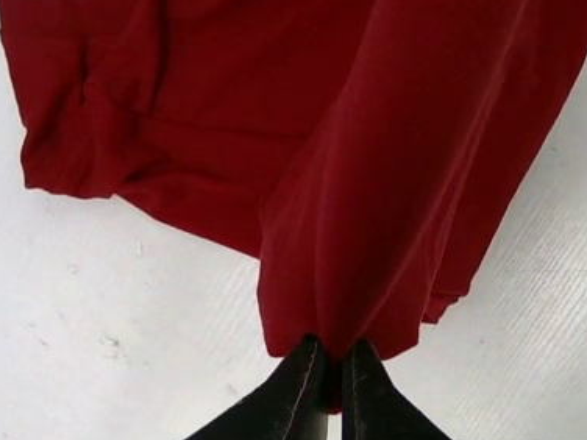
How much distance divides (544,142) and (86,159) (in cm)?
23.6

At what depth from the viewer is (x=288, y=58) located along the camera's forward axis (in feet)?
1.02

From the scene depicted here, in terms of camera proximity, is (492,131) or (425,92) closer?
(425,92)

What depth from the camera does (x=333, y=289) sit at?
14.8cm

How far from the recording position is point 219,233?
13.04 inches

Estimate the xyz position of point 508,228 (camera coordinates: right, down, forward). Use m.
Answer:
(0.110, 0.004, 0.303)

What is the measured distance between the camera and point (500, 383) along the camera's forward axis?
12.34 inches

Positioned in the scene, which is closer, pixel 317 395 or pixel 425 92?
pixel 317 395

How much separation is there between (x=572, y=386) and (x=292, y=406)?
0.26 m

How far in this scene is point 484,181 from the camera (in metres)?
0.29

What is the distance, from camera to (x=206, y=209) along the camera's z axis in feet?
1.08

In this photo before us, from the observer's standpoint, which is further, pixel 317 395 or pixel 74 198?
pixel 74 198

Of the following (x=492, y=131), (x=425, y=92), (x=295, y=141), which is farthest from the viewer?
(x=295, y=141)

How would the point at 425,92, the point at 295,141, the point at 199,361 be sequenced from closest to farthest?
the point at 425,92, the point at 295,141, the point at 199,361

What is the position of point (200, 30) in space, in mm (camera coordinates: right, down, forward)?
(-45, -94, 320)

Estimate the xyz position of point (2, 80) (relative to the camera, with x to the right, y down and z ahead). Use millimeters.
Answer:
(-155, -74, 352)

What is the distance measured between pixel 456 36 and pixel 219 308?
9.20 inches

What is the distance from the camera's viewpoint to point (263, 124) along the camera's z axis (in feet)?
1.04

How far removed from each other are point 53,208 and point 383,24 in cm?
26.4

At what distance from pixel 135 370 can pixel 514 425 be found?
21.8cm

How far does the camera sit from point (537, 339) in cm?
30.6

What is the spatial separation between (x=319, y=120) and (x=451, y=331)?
0.13m

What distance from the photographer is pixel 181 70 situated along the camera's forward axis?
32.5 centimetres
